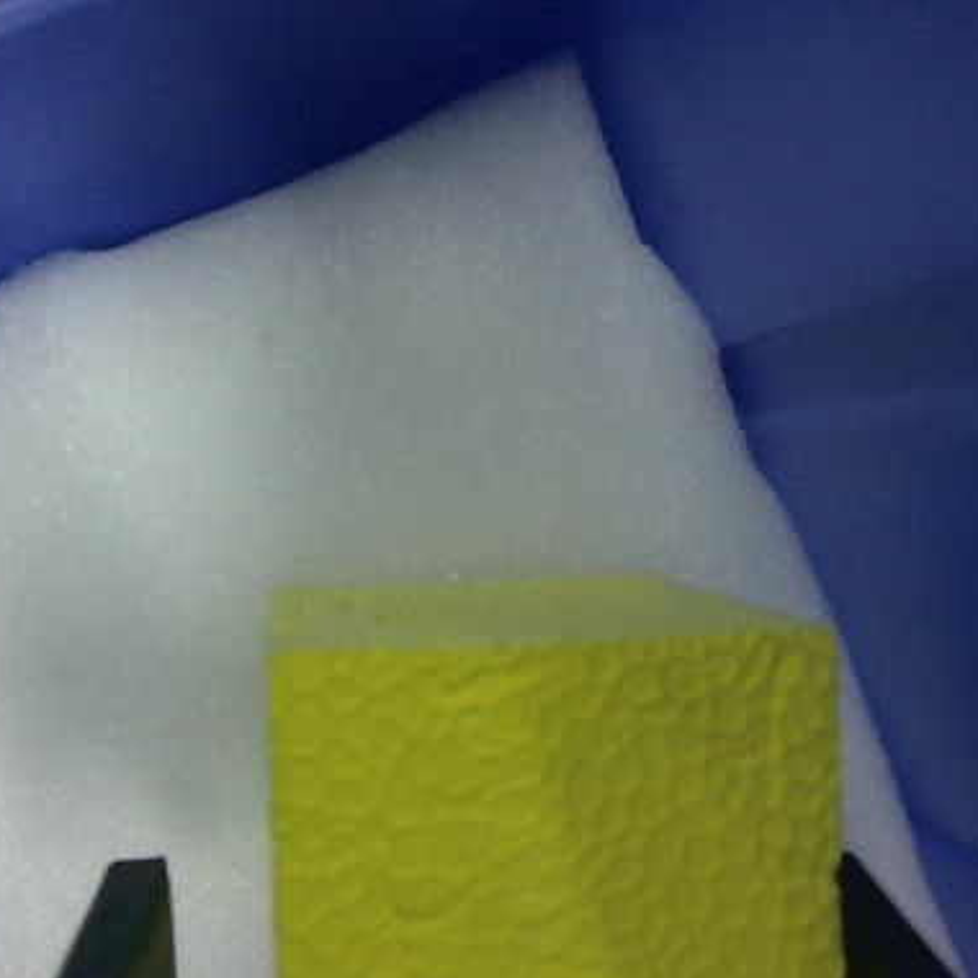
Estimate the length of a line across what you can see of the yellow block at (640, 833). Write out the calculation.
Real size ≈ 5.8 cm
Opposite edges: (274, 833), (840, 833)
Size in pixels = 840 − 274 = 566 px
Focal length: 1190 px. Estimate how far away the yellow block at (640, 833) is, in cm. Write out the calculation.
Depth = focal length × real size / size in pixels = 1190 × 5.8 / 566 = 12.2 cm
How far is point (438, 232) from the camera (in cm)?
17.8
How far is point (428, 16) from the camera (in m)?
0.17
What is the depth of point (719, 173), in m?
0.16
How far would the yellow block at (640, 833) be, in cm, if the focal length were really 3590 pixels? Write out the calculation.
Depth = focal length × real size / size in pixels = 3590 × 5.8 / 566 = 36.8 cm
